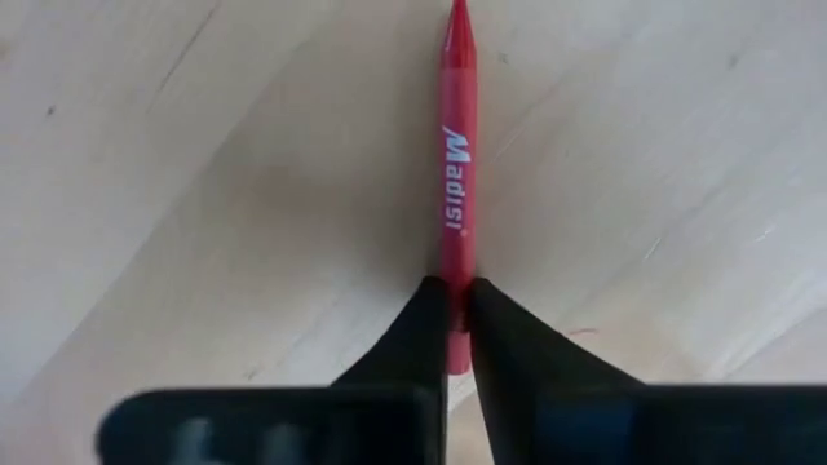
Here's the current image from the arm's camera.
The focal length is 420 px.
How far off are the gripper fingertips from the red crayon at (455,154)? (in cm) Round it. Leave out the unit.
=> 4
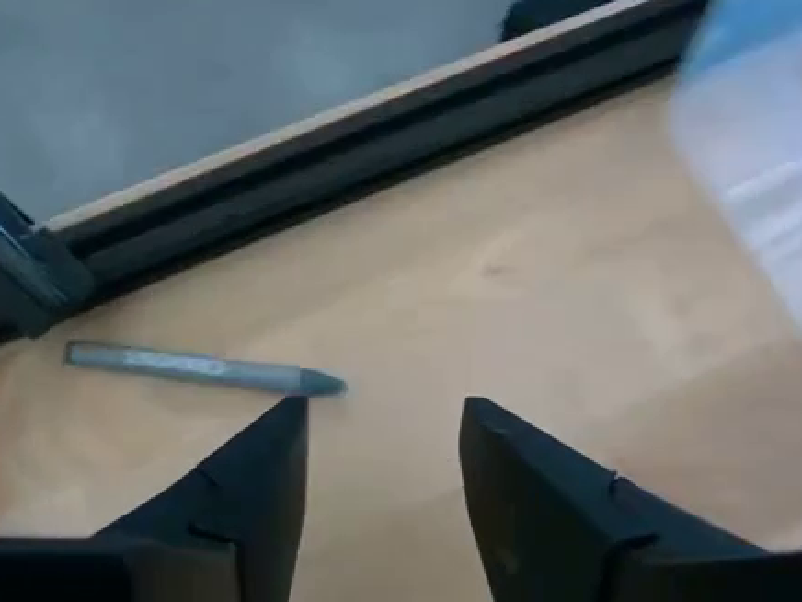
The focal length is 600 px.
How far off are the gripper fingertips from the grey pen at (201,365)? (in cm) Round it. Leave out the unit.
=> 10
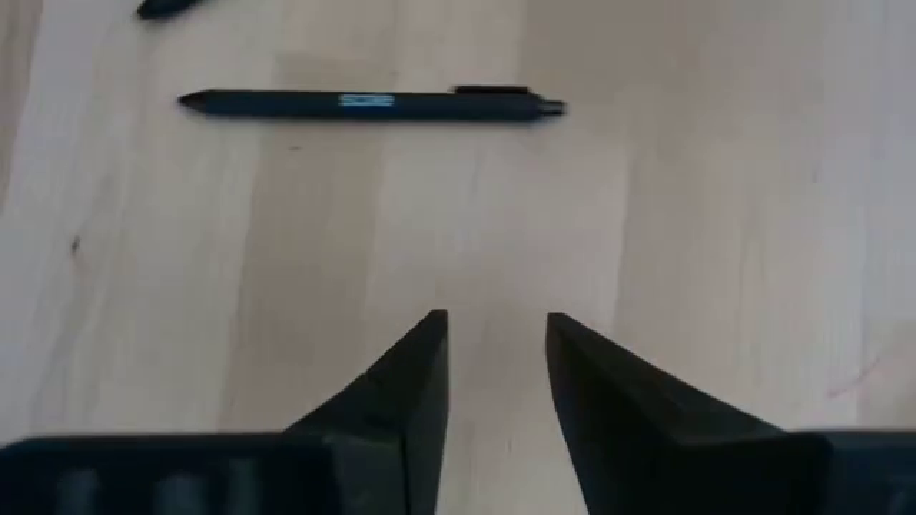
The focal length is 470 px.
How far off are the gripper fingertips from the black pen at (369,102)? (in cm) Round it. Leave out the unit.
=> 11
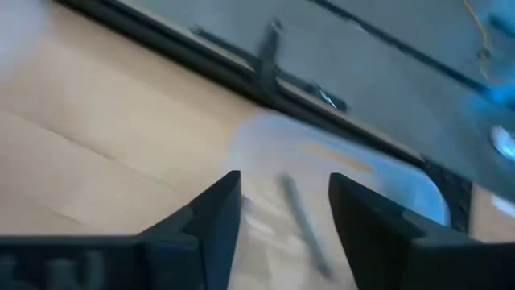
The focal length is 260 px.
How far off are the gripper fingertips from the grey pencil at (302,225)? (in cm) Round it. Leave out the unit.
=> 13
